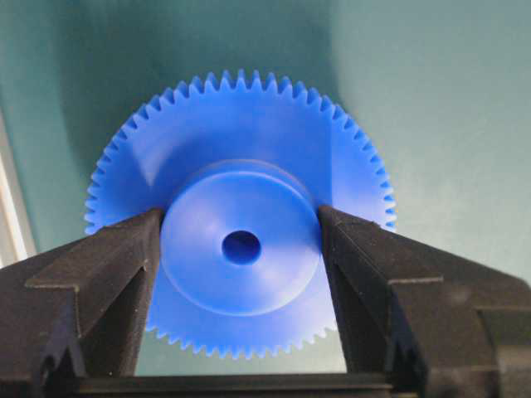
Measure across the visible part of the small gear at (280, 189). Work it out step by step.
Physical size ≈ 7.5 cm
Edges: (160, 265), (366, 136)
Size in the image = √((366 - 160)² + (265 - 136)²) = 243 px
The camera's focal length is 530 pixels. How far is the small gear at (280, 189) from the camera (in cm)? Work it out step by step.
Depth = focal length · physical size / size in the image = 530 · 7.5 / 243 = 16.4 cm
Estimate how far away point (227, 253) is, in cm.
16.6
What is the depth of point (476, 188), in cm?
21.0
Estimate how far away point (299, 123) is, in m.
0.162
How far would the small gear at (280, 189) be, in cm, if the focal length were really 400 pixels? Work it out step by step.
Depth = focal length · physical size / size in the image = 400 · 7.5 / 243 = 12.3 cm
